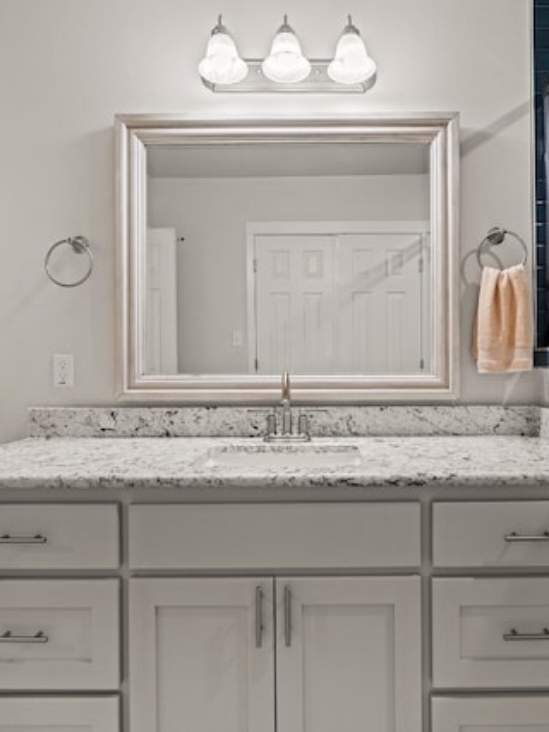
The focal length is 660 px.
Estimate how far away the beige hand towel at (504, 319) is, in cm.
202.5
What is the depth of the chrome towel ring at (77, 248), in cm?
210.9
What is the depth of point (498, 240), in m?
2.105
